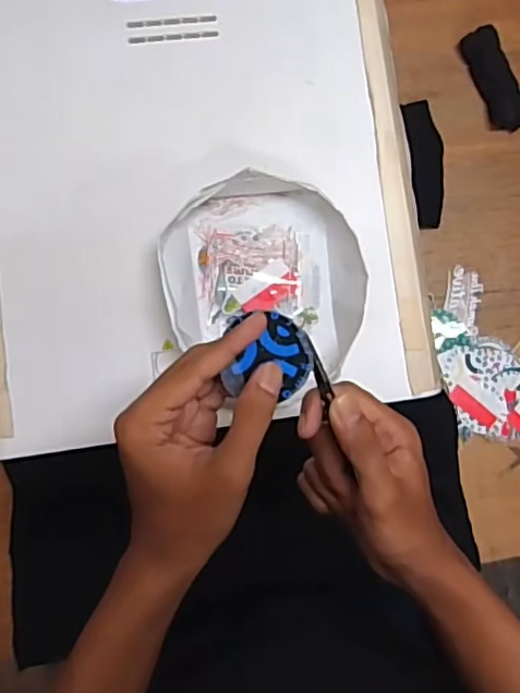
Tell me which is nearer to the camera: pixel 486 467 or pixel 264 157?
pixel 264 157

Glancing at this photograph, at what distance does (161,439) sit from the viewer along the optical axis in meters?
0.352

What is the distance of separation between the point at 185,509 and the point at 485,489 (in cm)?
49.3

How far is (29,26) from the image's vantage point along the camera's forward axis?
1.902 ft

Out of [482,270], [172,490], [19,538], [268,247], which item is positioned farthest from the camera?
[482,270]

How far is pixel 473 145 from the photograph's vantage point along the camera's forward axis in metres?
0.755

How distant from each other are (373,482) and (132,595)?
146mm

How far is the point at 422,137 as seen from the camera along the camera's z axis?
29.29 inches

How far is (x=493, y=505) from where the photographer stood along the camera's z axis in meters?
0.733

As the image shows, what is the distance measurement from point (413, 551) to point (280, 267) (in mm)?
272

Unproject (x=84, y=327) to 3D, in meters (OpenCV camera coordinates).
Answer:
(-0.155, -0.018, 0.579)

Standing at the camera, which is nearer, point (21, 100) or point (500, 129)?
point (21, 100)

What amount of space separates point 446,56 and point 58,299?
1.826ft

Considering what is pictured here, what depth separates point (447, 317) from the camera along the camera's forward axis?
74.3 cm

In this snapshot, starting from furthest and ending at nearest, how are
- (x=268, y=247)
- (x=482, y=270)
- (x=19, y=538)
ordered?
(x=482, y=270)
(x=19, y=538)
(x=268, y=247)

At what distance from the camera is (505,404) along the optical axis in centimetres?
73.6

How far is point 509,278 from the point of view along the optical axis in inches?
29.53

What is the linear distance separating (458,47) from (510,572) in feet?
3.989

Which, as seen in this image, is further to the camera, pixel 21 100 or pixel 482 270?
pixel 482 270

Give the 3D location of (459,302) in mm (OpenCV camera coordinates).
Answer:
(239, -53, 745)

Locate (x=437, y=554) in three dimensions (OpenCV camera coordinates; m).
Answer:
(0.109, 0.126, 0.389)

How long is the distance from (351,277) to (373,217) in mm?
71

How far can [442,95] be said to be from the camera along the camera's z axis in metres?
0.758
